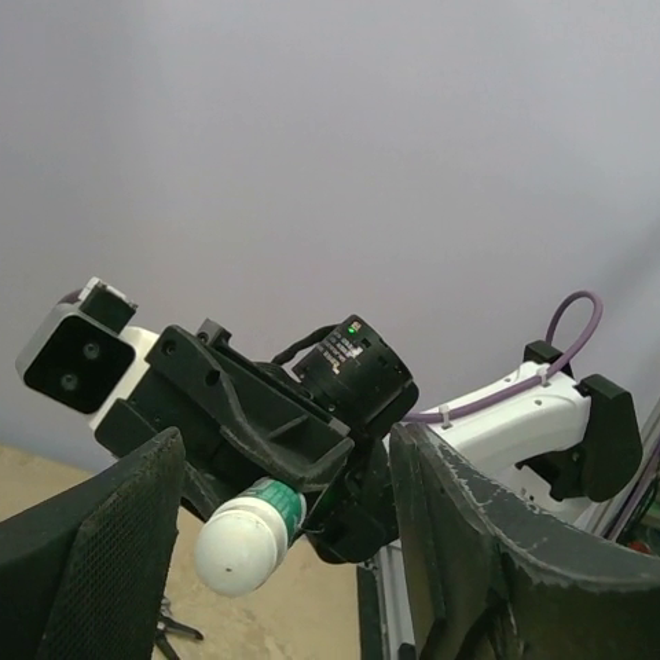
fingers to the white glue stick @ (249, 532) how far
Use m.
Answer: approx. 0.030 m
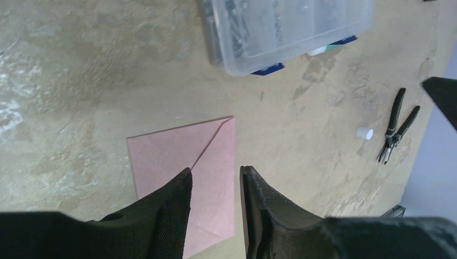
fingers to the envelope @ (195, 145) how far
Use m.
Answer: approx. 0.093 m
